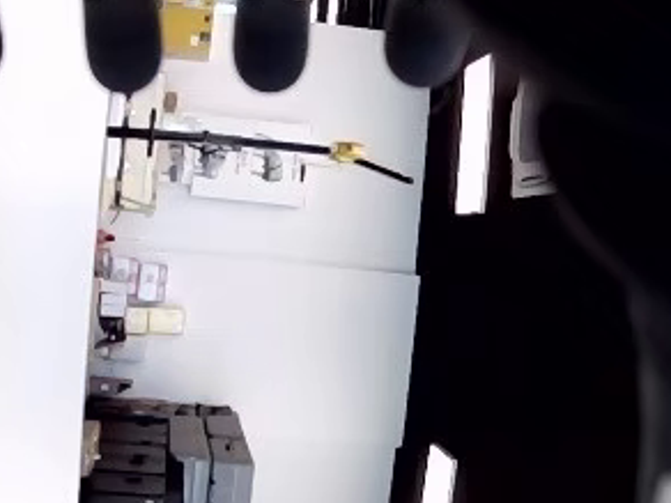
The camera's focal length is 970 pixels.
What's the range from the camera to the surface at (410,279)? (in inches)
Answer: Roughly 151.0 in.
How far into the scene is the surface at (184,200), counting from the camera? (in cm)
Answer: I'd estimate 363.7 cm.
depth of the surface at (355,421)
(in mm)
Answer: Approximately 3820 mm.
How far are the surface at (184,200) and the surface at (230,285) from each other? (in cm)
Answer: I'd say 37.3 cm.
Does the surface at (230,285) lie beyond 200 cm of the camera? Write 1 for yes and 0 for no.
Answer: 1
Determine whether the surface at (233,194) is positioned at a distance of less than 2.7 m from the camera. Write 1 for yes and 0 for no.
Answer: 0
